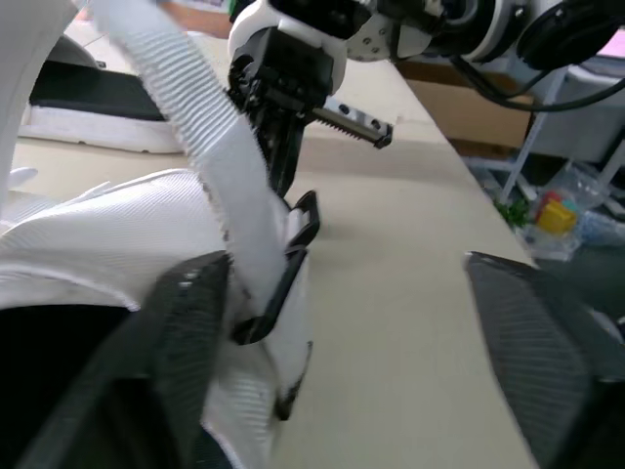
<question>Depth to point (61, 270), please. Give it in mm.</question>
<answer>77 millimetres</answer>
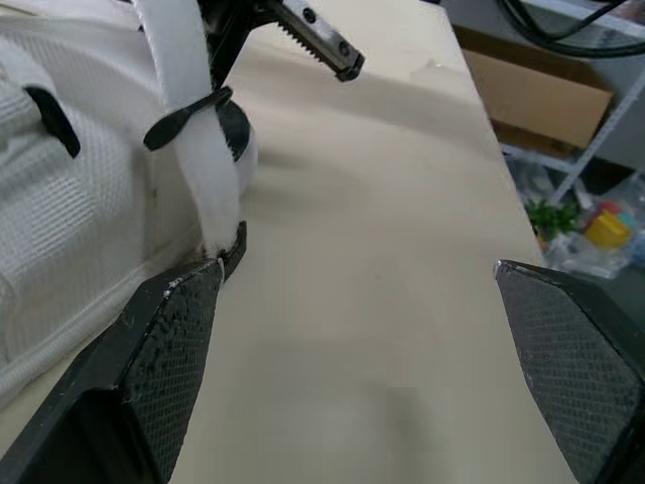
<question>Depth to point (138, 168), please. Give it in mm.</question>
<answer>110 millimetres</answer>
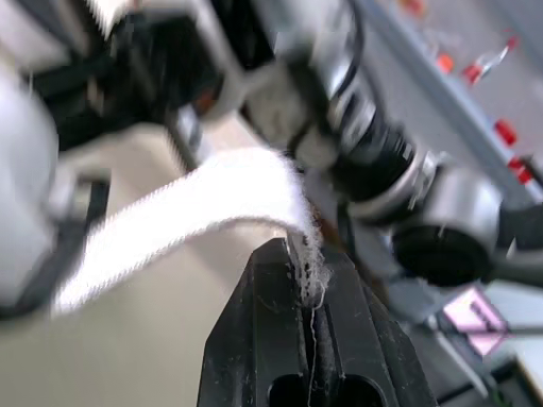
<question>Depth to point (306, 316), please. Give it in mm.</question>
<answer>70 millimetres</answer>
